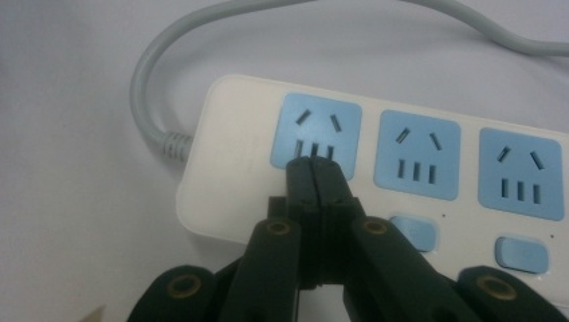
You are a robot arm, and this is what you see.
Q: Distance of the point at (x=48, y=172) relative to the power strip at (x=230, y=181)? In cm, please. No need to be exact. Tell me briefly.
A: approx 10 cm
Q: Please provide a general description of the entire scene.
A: A white power strip with light blue socket panels and blue switches lies on a pale surface, with its grey cord curving behind it. The dark jaws of a gripper extend into the view from the bottom and overlap part of the strip.
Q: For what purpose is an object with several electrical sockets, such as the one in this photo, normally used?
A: It is normally used to supply electricity from one wall outlet to several devices at once.
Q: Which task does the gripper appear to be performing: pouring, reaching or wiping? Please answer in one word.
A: Reaching
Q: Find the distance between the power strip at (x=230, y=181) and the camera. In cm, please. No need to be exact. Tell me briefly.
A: Looks like 12 cm.
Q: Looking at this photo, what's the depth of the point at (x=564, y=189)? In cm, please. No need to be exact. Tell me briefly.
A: It's roughly 12 cm from the lens.
